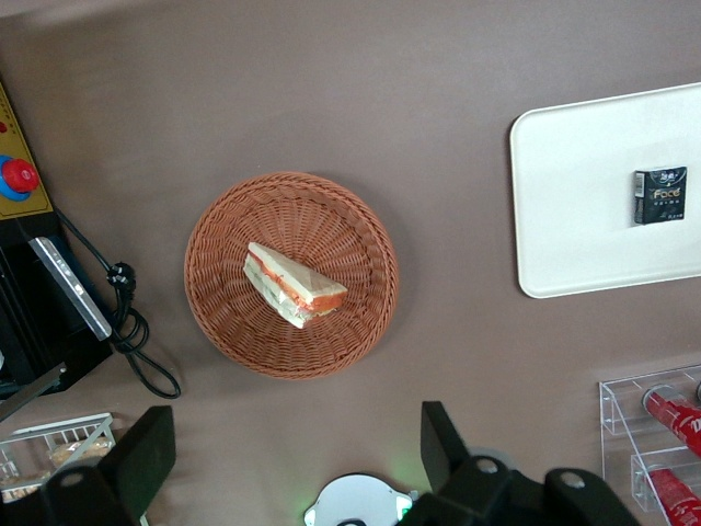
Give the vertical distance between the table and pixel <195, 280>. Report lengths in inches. Its height is 1.9 in.
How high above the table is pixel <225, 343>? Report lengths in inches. Its height is 2.0 in.
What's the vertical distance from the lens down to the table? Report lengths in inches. It's 24.0 in up.
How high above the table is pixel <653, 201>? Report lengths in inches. Its height is 1.1 in.
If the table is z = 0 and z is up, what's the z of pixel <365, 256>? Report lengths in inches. It's 0.6 in up.
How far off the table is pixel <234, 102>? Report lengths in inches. It's 0.0 in up.
